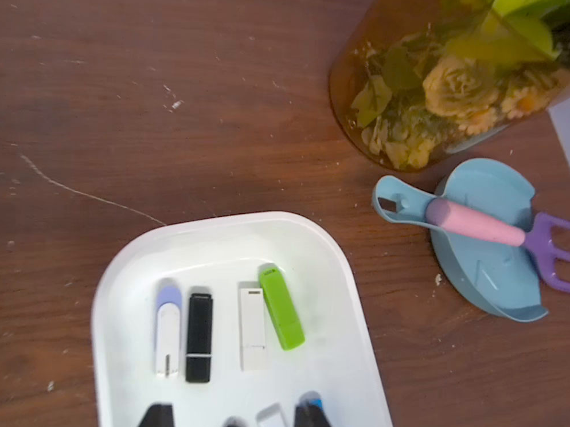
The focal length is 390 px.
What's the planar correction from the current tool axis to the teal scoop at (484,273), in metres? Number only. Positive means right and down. (0.24, 0.15)
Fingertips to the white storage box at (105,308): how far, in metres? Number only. 0.13
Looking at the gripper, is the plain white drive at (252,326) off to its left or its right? right
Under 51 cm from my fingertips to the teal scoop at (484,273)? Yes.
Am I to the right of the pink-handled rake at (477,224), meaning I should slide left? No.
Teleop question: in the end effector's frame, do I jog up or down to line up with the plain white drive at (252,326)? down
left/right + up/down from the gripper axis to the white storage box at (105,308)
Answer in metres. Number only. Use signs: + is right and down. (-0.07, 0.06)
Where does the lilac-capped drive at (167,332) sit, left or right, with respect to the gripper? left
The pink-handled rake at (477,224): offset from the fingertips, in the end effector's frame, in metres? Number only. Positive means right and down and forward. (0.22, 0.10, 0.23)
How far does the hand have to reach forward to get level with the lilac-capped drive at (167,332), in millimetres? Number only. 135
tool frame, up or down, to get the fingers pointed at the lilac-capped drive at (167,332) down
